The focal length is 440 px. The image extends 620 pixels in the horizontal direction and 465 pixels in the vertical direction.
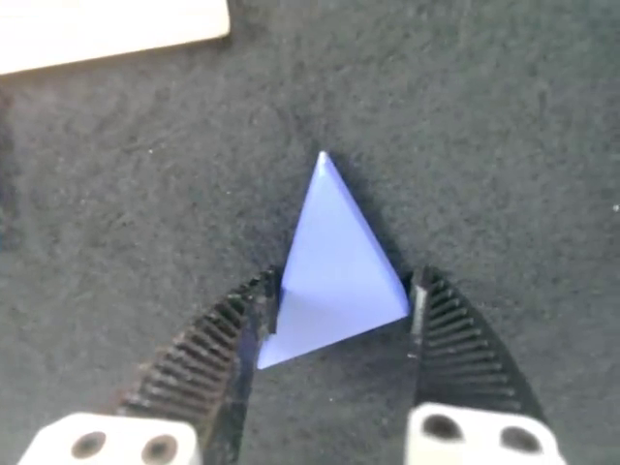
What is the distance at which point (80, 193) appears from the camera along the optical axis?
11.4 cm

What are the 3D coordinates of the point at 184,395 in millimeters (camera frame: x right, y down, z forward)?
(-23, 32, 84)

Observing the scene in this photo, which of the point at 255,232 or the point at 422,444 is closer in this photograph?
the point at 422,444

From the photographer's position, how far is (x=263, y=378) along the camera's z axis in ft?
0.46

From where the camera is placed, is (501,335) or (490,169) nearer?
(490,169)

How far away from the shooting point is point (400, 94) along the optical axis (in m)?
0.10

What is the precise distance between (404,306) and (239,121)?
6.1 centimetres

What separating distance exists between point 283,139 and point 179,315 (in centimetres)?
6.3

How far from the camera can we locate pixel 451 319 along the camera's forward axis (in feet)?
0.33

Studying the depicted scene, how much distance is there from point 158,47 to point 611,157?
0.10 metres

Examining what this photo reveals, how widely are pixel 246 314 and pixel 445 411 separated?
0.05m

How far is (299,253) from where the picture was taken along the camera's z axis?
10.8cm

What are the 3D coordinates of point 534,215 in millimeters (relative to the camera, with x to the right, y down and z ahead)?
(55, -2, 107)

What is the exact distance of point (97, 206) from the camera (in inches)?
4.55

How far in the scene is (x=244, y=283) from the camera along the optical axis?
0.12 metres

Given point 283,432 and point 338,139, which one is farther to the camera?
point 283,432

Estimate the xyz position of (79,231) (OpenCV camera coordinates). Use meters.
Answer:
(-0.061, 0.001, 0.119)

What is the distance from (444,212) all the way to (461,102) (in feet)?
0.09

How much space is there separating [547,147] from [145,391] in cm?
9.9

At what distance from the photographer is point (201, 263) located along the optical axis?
12.2 cm

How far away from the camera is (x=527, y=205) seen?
10.6 centimetres

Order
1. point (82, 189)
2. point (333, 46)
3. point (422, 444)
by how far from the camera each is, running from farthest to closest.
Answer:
point (82, 189)
point (333, 46)
point (422, 444)

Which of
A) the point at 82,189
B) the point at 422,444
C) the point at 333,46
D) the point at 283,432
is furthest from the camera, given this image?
the point at 283,432
